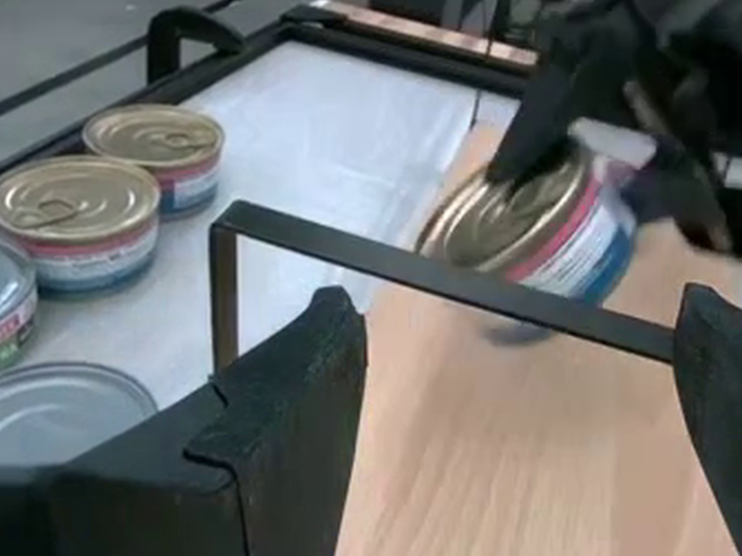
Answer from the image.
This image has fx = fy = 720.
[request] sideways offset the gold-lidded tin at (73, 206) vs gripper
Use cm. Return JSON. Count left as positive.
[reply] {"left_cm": 22.6}
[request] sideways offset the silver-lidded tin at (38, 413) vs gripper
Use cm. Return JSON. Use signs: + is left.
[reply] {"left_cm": 18.0}
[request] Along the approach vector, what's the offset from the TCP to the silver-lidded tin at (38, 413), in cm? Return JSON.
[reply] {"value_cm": 14.7}
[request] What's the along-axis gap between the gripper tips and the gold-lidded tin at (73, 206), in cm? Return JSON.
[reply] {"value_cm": 28.3}
